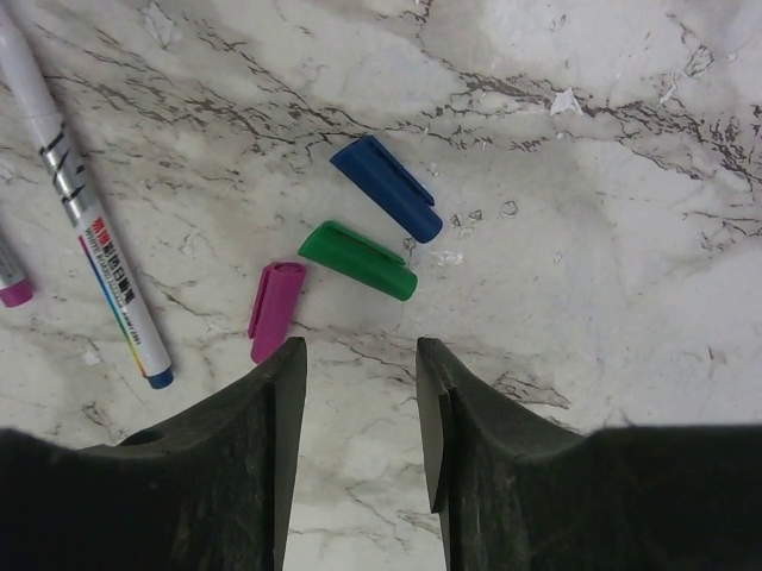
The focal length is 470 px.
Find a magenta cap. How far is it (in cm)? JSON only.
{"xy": [281, 280], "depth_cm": 15.9}
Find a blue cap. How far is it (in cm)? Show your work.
Pixel: (366, 163)
Opposite edges: (349, 146), (436, 233)
Size in the image = √((436 − 349)² + (233 − 146)²) = 123 px
Real size ≈ 4.0 cm
Depth = focal length × real size / size in the image = 470 × 4.0 / 123 = 15.3 cm
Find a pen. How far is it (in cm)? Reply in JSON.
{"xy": [62, 159], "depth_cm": 13.6}
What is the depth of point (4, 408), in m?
0.187
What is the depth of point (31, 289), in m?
0.162
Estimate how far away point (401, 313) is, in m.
0.180
